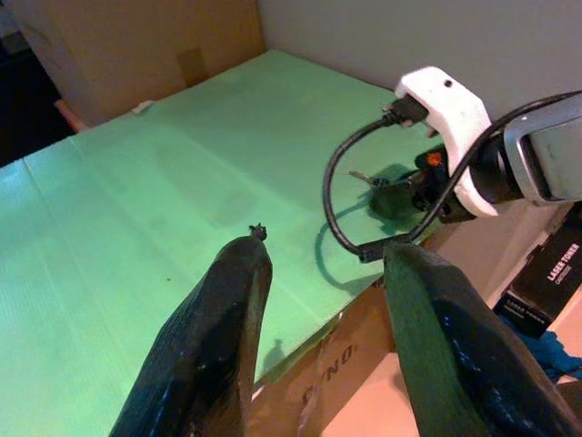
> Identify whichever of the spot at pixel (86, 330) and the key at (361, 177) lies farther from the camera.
The key at (361, 177) sits farther back.
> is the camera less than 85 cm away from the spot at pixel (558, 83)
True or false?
true
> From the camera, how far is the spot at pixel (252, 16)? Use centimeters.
Roughly 64.1 cm from the viewpoint.
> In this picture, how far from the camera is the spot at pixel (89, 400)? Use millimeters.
Looks like 262 mm.
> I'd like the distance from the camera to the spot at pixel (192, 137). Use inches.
Somewhere near 19.6 in.
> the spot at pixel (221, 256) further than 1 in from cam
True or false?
true
